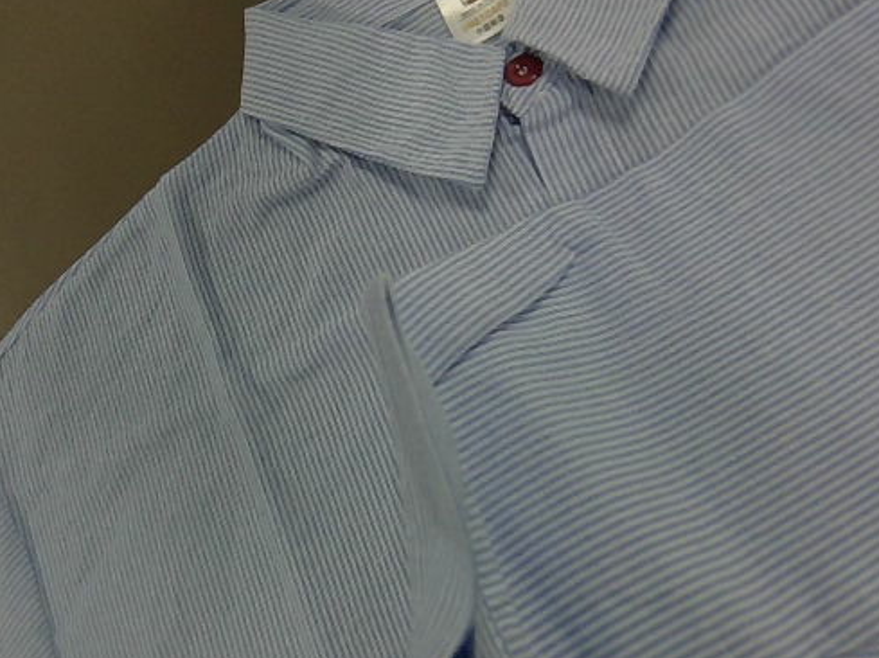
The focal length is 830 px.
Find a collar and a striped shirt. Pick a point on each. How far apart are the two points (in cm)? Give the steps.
Collar: pixel (390, 96), depth: about 31.1 cm
Striped shirt: pixel (135, 552), depth: about 32.1 cm
Difference in the image plane: about 19.9 cm
Depth difference = 32.1 - 31.1 = 1.0 cm
Distance = sqrt(difference in the image plane^2 + depth difference^2) = sqrt(19.9^2 + 1.0^2) = 19.9 cm
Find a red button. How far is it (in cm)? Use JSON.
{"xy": [523, 69], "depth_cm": 29.3}
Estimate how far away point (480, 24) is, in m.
0.304
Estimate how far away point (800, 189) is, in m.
0.251
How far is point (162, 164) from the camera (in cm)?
34.7
